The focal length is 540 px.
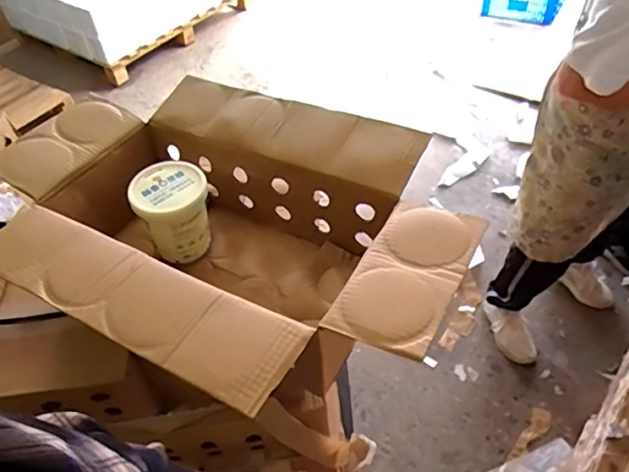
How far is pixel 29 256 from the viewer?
27.79 inches

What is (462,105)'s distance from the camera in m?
2.402

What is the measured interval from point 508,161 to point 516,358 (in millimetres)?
881

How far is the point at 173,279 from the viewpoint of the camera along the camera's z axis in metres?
0.663

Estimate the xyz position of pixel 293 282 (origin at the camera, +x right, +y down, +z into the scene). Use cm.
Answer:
(-3.2, 7.2, 83.6)

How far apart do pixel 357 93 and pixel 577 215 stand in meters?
1.524

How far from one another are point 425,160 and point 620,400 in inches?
58.45

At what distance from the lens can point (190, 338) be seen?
599 millimetres

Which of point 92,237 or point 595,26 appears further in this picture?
point 595,26

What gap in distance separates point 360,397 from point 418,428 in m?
0.176

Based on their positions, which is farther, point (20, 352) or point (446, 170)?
point (446, 170)

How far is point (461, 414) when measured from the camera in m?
1.494

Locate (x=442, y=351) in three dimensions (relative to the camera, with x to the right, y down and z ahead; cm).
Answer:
(38.2, 34.5, 163.2)

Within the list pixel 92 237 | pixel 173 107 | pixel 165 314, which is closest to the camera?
pixel 165 314

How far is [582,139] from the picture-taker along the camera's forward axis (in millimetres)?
1110

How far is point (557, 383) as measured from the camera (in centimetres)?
154.1

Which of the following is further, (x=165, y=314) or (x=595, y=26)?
(x=595, y=26)

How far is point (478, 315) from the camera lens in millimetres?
1687

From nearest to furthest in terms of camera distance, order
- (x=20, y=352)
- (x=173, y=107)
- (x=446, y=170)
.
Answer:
1. (x=20, y=352)
2. (x=173, y=107)
3. (x=446, y=170)

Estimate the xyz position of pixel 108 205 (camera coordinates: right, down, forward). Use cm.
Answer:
(-35.7, -5.2, 92.9)

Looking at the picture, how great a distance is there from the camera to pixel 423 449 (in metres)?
1.422

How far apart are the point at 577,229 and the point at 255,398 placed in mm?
1011

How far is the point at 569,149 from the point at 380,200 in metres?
0.588
